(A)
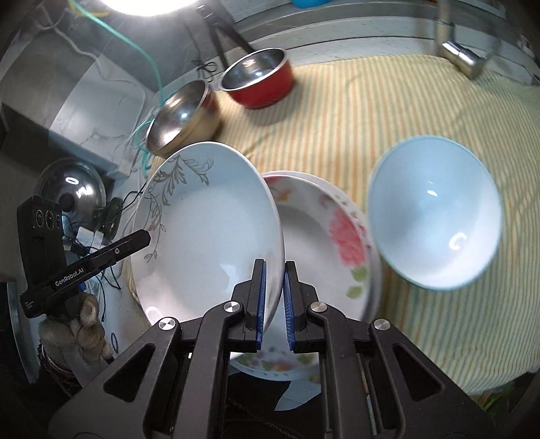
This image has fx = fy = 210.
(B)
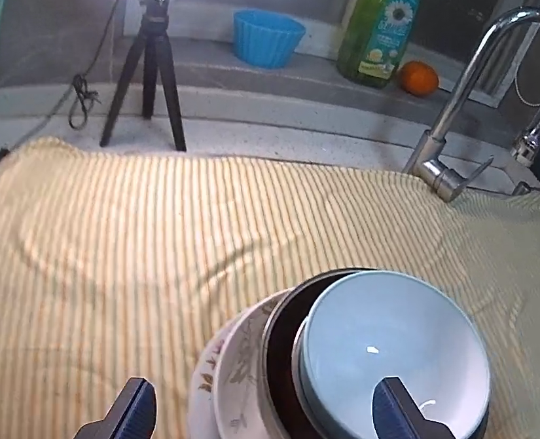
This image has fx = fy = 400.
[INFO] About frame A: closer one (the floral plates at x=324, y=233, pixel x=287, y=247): The floral plates at x=324, y=233
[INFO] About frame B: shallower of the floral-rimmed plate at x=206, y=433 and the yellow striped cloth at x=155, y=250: The floral-rimmed plate
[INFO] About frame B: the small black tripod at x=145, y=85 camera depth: 494 mm
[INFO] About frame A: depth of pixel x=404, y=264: 108 mm
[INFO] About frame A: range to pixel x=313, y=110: 227 mm
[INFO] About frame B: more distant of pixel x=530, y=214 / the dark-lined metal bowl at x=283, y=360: Pixel x=530, y=214
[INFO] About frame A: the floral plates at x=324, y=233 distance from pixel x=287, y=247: 41 mm
